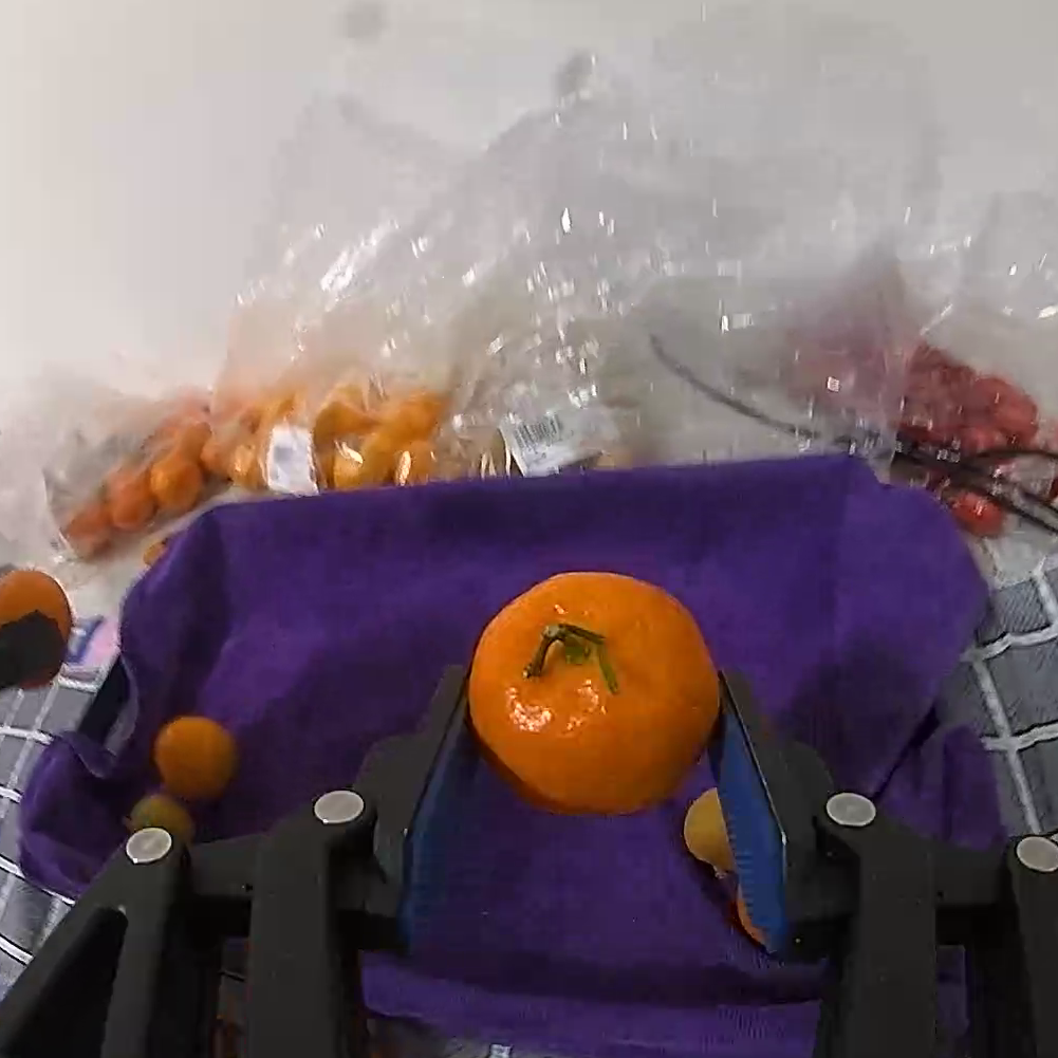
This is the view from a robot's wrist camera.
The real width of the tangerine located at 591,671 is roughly 4.2 centimeters.
